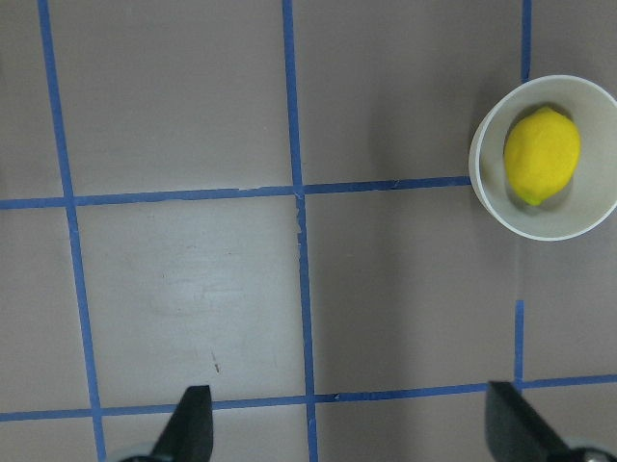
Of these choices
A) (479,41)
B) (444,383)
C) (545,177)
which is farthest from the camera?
(444,383)

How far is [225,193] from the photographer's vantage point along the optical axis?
46.6 cm

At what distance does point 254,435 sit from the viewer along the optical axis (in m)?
0.508

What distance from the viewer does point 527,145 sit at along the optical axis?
0.428 m

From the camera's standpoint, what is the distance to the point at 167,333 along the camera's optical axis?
0.486 meters

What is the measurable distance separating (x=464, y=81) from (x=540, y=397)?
14.52 inches

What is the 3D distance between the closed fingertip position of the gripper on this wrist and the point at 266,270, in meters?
0.326

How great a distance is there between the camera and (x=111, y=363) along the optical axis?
0.488 m

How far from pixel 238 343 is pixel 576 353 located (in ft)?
1.263

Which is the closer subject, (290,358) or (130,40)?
(130,40)

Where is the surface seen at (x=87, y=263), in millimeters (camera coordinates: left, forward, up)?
(236, 471, -32)

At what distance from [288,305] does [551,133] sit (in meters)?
0.313

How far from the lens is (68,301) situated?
0.476 metres

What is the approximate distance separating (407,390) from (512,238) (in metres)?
0.207

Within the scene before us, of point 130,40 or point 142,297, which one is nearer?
point 130,40

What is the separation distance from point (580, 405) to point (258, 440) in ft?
1.234

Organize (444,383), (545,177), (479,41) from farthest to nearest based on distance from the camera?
1. (444,383)
2. (479,41)
3. (545,177)

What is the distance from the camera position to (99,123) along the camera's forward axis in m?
0.451

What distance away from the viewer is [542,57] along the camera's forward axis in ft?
1.520

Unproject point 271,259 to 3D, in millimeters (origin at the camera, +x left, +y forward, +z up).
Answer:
(42, 479, -28)

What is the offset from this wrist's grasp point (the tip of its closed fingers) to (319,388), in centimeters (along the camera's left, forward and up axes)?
(0.3, 34.3, -11.8)

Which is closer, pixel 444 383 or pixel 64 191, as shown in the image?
pixel 64 191

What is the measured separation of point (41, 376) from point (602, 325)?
62.8 cm

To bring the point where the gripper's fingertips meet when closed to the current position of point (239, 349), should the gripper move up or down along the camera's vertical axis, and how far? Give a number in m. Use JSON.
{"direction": "down", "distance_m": 0.072}

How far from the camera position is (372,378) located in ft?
1.654

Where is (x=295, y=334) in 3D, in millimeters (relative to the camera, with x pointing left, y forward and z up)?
(17, 492, -112)

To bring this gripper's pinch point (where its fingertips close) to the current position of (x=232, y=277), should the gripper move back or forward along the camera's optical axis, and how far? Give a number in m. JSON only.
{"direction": "forward", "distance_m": 0.320}
